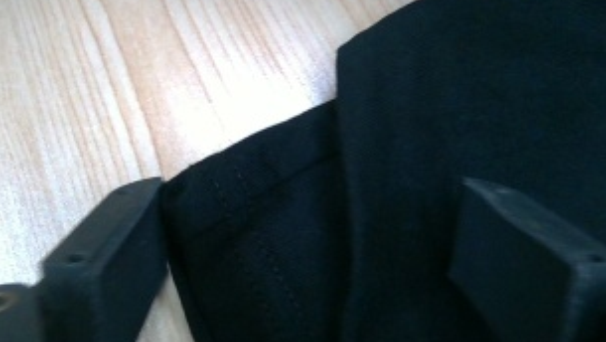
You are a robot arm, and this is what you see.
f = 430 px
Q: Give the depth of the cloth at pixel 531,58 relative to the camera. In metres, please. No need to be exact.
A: 0.11 m.
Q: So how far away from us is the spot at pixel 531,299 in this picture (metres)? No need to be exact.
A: 0.07 m.
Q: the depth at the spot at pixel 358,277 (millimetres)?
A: 87 mm.
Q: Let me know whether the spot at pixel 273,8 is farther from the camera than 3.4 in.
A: Yes.
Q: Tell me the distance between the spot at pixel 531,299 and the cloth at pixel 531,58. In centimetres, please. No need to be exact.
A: 7 cm.
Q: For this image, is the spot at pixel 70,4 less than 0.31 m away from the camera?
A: Yes.
